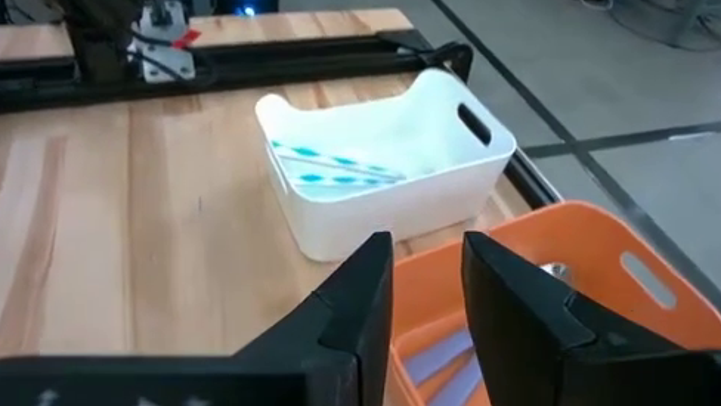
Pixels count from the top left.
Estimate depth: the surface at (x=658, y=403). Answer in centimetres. about 4.3cm
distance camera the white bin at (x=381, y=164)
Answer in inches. about 18.6in
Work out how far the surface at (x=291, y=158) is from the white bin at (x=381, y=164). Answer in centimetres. about 9.4cm
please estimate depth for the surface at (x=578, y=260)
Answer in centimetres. about 37.1cm
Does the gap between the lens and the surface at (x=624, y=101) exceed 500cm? no
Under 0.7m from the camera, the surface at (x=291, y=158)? yes
